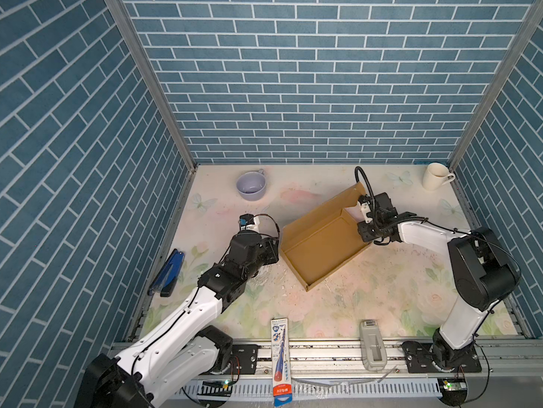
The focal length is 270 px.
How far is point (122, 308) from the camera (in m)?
0.809
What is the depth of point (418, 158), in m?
1.258
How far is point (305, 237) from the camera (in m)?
0.982
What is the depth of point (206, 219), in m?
1.058
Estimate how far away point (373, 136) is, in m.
1.167
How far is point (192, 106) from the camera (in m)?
1.054
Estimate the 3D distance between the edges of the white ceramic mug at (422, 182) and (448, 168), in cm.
11.9
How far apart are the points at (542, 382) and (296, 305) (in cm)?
68.9
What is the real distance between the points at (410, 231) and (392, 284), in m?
0.308
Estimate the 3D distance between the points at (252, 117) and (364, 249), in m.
0.664
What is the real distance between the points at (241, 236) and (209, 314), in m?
0.166
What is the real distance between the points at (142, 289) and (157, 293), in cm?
9.9
